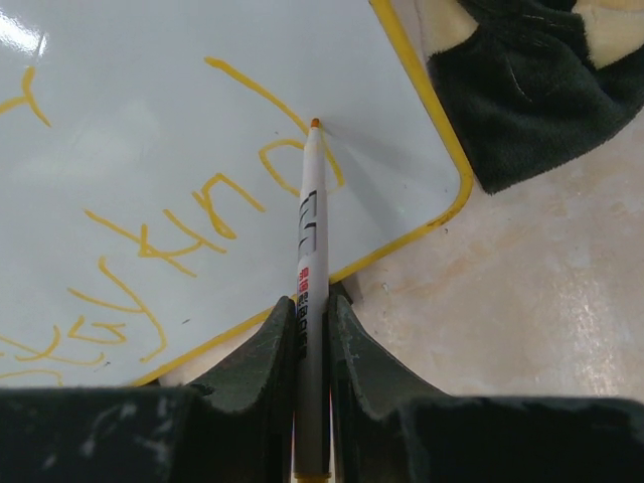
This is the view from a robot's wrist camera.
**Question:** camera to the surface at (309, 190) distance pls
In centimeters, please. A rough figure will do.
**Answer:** 15 cm

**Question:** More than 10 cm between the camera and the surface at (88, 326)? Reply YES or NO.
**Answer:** YES

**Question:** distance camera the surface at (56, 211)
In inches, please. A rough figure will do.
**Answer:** 7 in

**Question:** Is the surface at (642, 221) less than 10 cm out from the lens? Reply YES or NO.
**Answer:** NO

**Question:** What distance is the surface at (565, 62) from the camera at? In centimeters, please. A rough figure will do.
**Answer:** 22 cm

